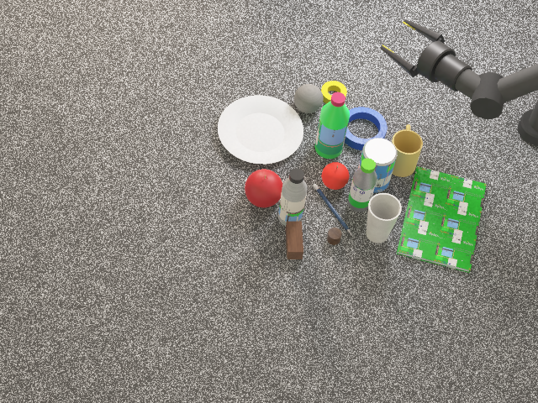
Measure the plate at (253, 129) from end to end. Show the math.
True span ~ 19.1 cm
Edges: (218, 129), (303, 129)
Span in pixels = 303 - 218 = 85 px
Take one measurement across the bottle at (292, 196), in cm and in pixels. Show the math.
True span ~ 5.2 cm
Edges: (281, 195), (305, 199)
Span in pixels = sqrt((305 - 281)**2 + (199 - 195)**2) = 24 px
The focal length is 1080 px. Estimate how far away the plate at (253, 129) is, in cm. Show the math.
Distance = focal length * true span / span in pixels = 1080 * 19.1 / 85 = 242.7 cm
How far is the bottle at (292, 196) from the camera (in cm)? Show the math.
Distance = focal length * true span / span in pixels = 1080 * 5.2 / 24 = 234.0 cm
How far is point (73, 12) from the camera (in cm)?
260.7
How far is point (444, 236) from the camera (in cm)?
231.2
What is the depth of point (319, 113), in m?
2.487
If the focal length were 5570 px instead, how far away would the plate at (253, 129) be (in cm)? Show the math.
Distance = focal length * true span / span in pixels = 5570 * 19.1 / 85 = 1251.6 cm
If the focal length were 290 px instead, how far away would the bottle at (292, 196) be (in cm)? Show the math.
Distance = focal length * true span / span in pixels = 290 * 5.2 / 24 = 62.8 cm
